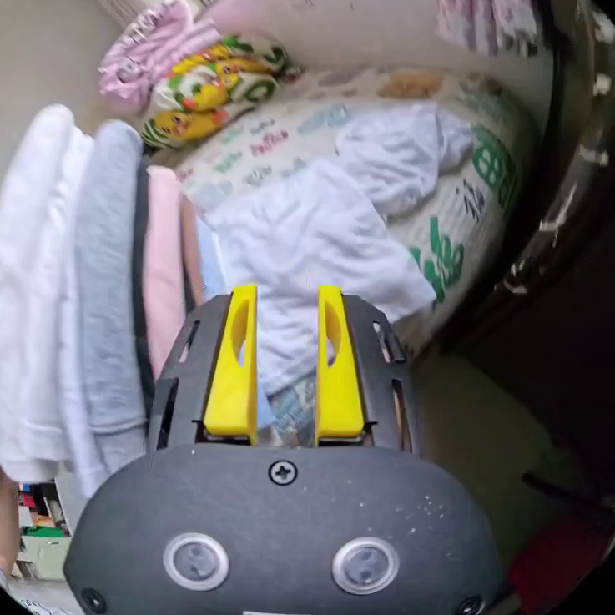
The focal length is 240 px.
<question>Figure out the depth difference between the spot at pixel <460, 169> and the closer spot at pixel <138, 186></question>
<answer>The depth of the spot at pixel <460, 169> exceeds that of the spot at pixel <138, 186> by 12.7 cm.</answer>
<question>camera to the spot at pixel <193, 496> longer than camera to the spot at pixel <487, 365>? (yes/no)</question>
<answer>No.</answer>
<question>Check the photo: how much farther is the spot at pixel <390, 309> than the spot at pixel <138, 478>?</question>
<answer>The depth gap between the spot at pixel <138, 478> and the farther spot at pixel <390, 309> is 28.0 cm.</answer>
<question>How far back from the lens is the spot at pixel <459, 194>?</question>
<answer>From the lens, the spot at pixel <459, 194> is about 35.6 cm away.</answer>
<question>If I drew a straight line from the spot at pixel <138, 478> to the spot at pixel <390, 309>, how long would it be?</question>
<answer>The straight-line distance between the spot at pixel <138, 478> and the spot at pixel <390, 309> is 32.2 cm.</answer>
<question>Using depth, how far is the spot at pixel <138, 186> from the spot at pixel <487, 365>?</question>
<answer>The distance from the spot at pixel <138, 186> to the spot at pixel <487, 365> is 83.8 cm.</answer>
